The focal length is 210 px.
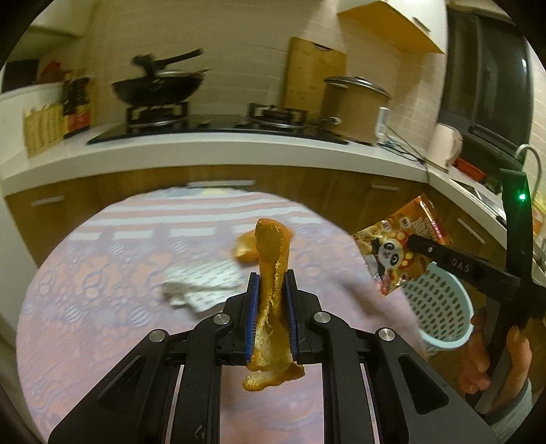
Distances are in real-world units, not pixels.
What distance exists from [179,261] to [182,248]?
0.025m

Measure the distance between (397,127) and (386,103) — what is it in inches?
23.31

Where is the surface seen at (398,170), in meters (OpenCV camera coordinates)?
(0.396, -0.178, 0.563)

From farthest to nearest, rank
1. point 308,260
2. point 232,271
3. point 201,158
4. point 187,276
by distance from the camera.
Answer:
point 201,158, point 308,260, point 232,271, point 187,276

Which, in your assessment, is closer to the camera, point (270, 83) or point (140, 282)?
point (140, 282)

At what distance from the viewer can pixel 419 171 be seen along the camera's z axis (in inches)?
23.43

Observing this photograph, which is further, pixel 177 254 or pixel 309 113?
pixel 309 113

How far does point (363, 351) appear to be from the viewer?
62mm

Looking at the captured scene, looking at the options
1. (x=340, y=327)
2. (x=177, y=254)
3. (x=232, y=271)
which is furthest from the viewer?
(x=177, y=254)

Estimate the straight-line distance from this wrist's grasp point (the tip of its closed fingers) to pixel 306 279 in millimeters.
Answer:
152

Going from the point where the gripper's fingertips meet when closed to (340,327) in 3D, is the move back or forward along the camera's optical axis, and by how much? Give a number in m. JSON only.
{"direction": "back", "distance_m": 0.062}

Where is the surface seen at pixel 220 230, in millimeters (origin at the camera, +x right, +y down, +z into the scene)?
(-82, 5, 324)

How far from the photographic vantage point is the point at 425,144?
1.019 metres

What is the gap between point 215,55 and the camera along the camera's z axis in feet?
2.155

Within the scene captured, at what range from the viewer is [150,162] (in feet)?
1.143

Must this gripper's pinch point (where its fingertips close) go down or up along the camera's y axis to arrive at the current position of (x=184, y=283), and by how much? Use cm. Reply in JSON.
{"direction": "down", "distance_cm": 2.2}

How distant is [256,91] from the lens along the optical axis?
0.815 metres

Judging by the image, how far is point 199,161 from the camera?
38.4cm

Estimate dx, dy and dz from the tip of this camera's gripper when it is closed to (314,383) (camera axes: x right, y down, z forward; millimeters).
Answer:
(41, 117, 29)

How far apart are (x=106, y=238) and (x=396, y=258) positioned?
15.99 inches

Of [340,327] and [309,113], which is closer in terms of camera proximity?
[340,327]

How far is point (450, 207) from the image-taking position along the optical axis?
1.814ft

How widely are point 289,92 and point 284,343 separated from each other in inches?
38.66

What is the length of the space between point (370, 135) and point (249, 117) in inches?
17.14

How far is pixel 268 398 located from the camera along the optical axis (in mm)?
144

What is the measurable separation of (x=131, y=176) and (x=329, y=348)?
1.503ft

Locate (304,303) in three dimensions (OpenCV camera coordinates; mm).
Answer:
(14, 33, 86)
